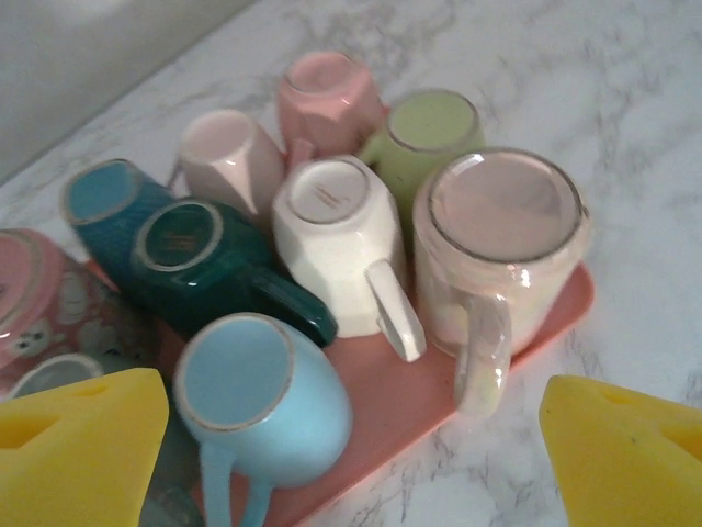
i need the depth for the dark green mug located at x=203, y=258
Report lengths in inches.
It's 8.7 in away.

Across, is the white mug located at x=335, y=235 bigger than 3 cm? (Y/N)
Y

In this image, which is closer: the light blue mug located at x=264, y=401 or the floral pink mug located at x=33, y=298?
The light blue mug is closer to the camera.

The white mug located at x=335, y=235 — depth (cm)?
22.4 cm, roughly.

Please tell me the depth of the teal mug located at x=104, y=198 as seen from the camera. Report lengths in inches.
10.5 in or so.

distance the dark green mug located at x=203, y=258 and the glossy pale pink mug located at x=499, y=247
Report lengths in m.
That's roughly 0.147 m.

